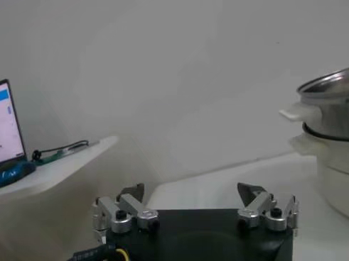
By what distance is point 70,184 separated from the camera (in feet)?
2.90

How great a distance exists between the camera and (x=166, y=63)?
724 millimetres

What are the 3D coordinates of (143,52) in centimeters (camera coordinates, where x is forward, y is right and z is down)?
(72.9, -9.4, -24.2)

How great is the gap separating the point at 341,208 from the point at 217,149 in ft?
1.34

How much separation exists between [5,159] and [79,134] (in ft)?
0.74

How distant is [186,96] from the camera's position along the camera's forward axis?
0.74m

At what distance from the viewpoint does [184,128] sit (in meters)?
0.76

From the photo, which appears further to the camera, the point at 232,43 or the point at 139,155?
the point at 139,155

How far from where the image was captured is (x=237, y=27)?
0.67 meters

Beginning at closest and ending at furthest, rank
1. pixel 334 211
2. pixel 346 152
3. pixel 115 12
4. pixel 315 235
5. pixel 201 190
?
1. pixel 346 152
2. pixel 315 235
3. pixel 334 211
4. pixel 201 190
5. pixel 115 12

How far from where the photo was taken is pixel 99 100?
788 millimetres

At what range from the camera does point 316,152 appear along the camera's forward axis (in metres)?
0.37

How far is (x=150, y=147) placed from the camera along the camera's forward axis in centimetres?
79.4

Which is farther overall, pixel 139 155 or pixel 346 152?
pixel 139 155

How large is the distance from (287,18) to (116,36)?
1.644 ft

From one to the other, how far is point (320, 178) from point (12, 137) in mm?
796

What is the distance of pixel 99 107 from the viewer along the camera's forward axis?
31.27 inches

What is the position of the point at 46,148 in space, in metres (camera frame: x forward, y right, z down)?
(0.861, -0.473, 0.067)

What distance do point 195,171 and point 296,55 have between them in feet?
1.52

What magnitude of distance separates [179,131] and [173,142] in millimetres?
43

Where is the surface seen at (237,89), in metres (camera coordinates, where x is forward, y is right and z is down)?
(0.704, 0.190, -0.124)

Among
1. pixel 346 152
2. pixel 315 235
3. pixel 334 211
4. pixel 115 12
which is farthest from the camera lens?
pixel 115 12

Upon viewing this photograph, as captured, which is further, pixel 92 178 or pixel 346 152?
pixel 92 178
